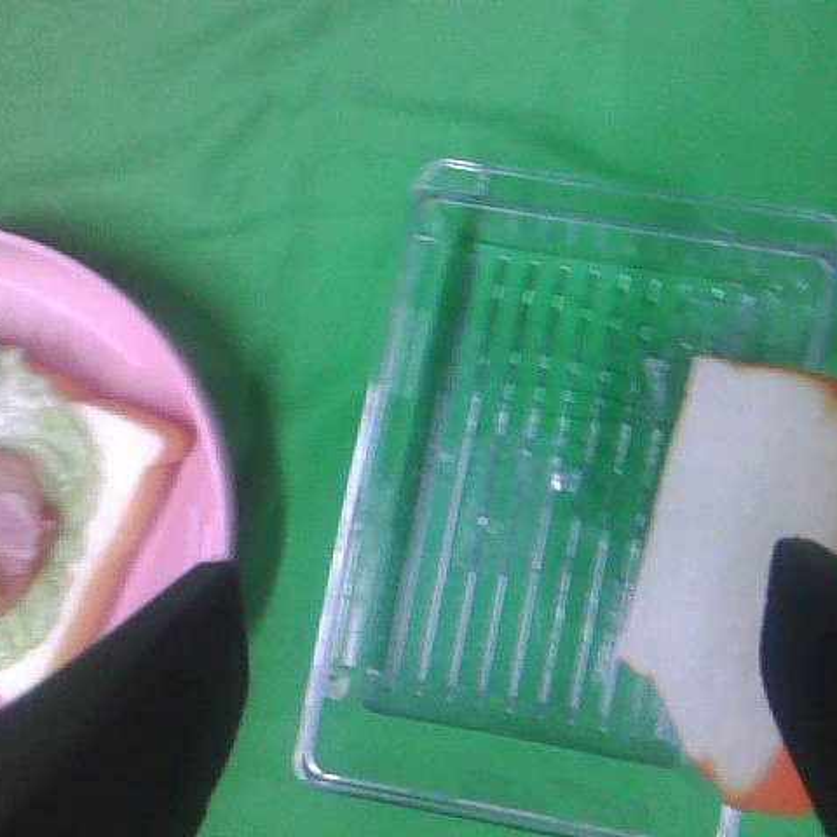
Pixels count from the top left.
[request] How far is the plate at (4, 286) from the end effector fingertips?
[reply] I estimate 10.7 inches.
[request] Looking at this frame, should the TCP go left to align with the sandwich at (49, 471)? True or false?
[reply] True
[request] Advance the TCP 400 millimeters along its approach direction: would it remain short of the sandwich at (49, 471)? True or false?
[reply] False
